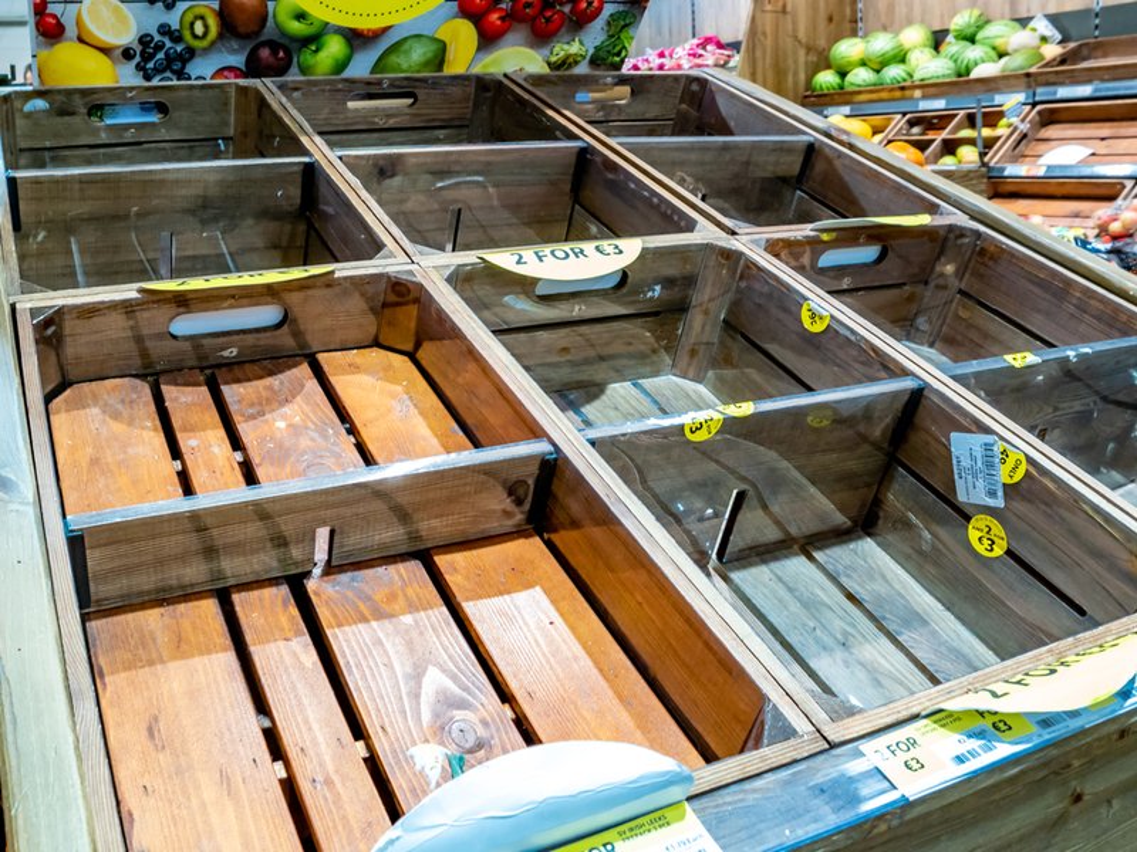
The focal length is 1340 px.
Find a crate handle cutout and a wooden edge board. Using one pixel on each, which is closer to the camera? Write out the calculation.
Crate handle cutout: pixel (228, 321), depth: about 117.8 cm
Wooden edge board: pixel (294, 521), depth: about 97.5 cm
Depths: 97.5 < 117.8
Answer: wooden edge board
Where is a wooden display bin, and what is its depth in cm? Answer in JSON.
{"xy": [729, 151], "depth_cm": 166.5}
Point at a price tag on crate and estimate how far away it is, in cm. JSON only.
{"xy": [569, 260], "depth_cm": 122.8}
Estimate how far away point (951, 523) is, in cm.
115.9
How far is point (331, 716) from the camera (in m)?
0.914
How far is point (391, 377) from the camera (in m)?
1.214
